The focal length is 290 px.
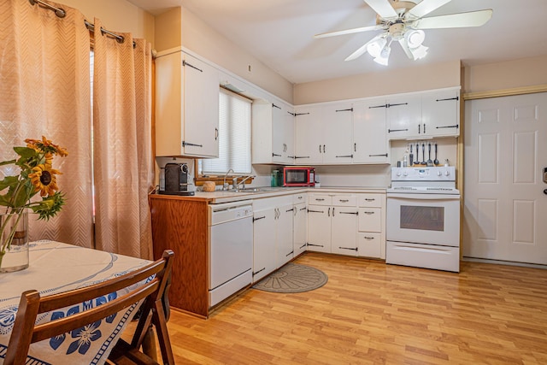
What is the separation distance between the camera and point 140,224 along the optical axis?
2.29 metres

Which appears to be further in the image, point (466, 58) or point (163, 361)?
point (466, 58)

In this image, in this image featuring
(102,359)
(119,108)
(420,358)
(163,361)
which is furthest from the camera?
(119,108)

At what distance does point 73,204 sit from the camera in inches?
74.5

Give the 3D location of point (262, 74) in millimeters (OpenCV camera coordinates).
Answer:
(-140, -1413, 3818)

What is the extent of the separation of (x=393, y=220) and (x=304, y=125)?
6.20 ft

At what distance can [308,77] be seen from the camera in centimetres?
434

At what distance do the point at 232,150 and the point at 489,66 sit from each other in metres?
3.48

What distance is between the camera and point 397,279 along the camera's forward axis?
10.1ft

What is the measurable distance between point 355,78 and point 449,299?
3054 millimetres

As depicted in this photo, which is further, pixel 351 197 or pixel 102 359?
pixel 351 197

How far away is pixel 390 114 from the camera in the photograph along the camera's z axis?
391 centimetres

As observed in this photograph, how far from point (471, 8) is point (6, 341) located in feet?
11.5

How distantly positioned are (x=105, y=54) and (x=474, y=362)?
10.2 ft

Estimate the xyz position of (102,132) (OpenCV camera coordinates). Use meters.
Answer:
(-1.20, -0.35, 2.05)

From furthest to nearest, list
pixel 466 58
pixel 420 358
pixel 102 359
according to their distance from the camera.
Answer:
pixel 466 58 → pixel 420 358 → pixel 102 359

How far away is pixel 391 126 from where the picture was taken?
3906 millimetres

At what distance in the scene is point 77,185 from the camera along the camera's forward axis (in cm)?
190

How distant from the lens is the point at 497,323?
2148 millimetres

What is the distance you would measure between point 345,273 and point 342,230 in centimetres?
71

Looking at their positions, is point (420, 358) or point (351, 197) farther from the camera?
point (351, 197)

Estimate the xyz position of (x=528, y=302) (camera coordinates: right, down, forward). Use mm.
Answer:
(2216, 1039, 2527)

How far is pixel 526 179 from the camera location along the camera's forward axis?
3.59 m
